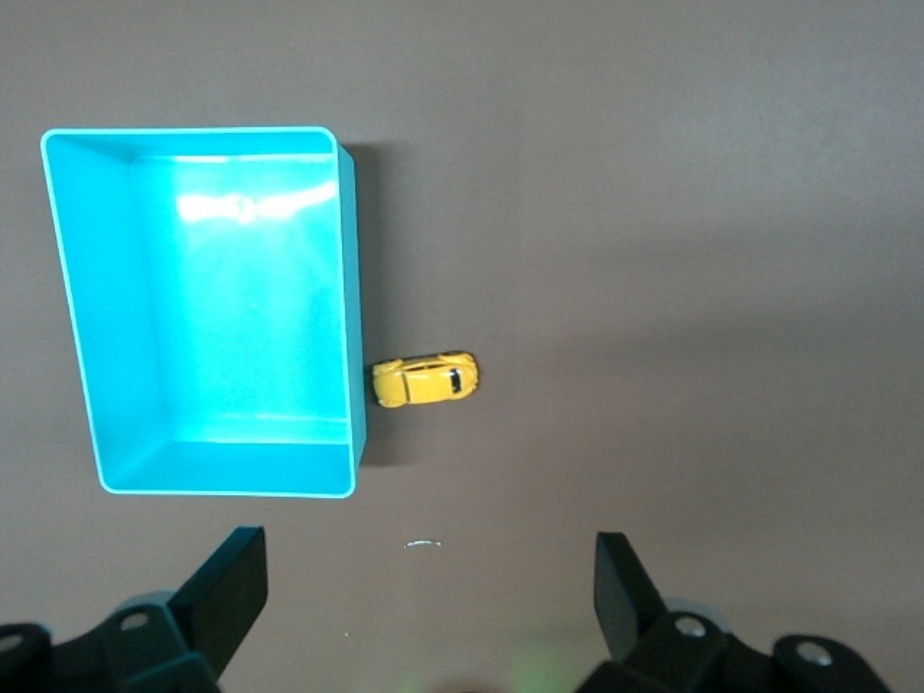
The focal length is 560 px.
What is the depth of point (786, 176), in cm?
53.2
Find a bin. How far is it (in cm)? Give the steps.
Pixel: (85, 361)
Opposite edges: (196, 128), (212, 493)
Size in pixels = sqrt((212 - 196)^2 + (493 - 128)^2) = 365 px
Real size ≈ 32.5 cm
Depth = focal length * real size / size in pixels = 560 * 32.5 / 365 = 49.9 cm
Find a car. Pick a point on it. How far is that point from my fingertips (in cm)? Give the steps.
Where the fingertips would meet: at (431, 564), depth ≈ 16.4 cm
Car: at (422, 381), depth ≈ 55.6 cm
Ahead = object depth - fingertip depth = 55.6 - 16.4 = 39.2 cm
Right of the fingertips ≈ -3.4 cm
Down from the fingertips ≈ -3.3 cm
Total distance = sqrt(ahead^2 + right^2 + down^2) = sqrt(39.2^2 + (-3.4)^2 + (-3.3)^2) = 39.5 cm
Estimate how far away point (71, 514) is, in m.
0.640
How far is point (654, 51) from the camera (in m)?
0.508
